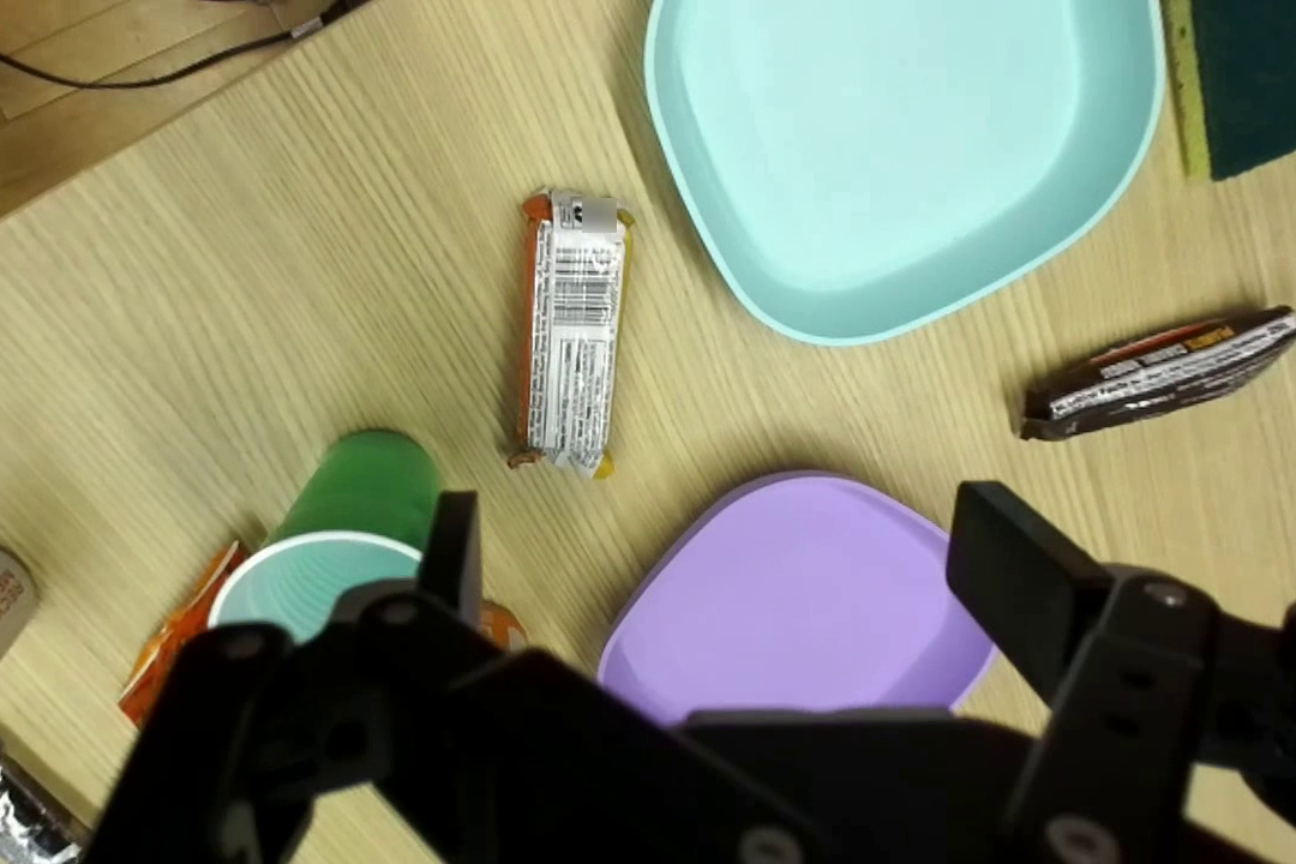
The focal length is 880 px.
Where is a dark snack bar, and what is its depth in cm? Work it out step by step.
Pixel: (1167, 372)
Edge pixels: (1149, 335), (1171, 412)
Size in pixels = √((1171 - 1149)² + (412 - 335)²) = 80 px
Physical size ≈ 3.7 cm
Distance from the camera = focal length × physical size / size in pixels = 880 × 3.7 / 80 = 40.7 cm
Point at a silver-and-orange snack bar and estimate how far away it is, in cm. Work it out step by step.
Pixel: (576, 336)
Edge pixels: (555, 464), (580, 193)
Size in pixels = √((580 - 555)² + (464 - 193)²) = 272 px
Physical size ≈ 11.7 cm
Distance from the camera = focal length × physical size / size in pixels = 880 × 11.7 / 272 = 37.9 cm
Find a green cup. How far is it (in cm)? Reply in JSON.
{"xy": [370, 487], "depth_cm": 33.2}
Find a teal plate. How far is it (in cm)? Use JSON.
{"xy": [879, 145], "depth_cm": 36.7}
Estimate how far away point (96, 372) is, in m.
0.38
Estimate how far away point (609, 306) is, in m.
0.36
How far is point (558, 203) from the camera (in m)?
0.35
